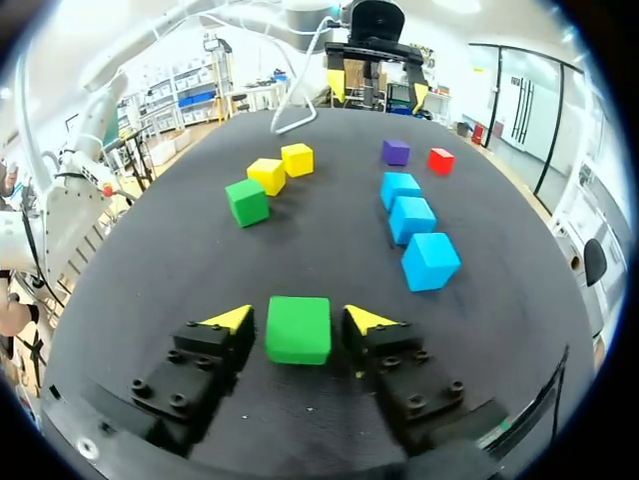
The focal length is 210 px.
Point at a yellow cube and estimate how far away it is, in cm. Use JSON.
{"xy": [267, 172], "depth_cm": 20.4}
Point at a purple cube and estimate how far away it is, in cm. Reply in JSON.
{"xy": [395, 152], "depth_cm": 26.3}
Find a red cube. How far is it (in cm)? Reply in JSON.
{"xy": [440, 160], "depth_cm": 25.1}
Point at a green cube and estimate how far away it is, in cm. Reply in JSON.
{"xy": [298, 320], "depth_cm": 9.2}
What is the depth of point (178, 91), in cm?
323.1
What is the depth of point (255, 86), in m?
1.976
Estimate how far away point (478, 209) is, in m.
0.203
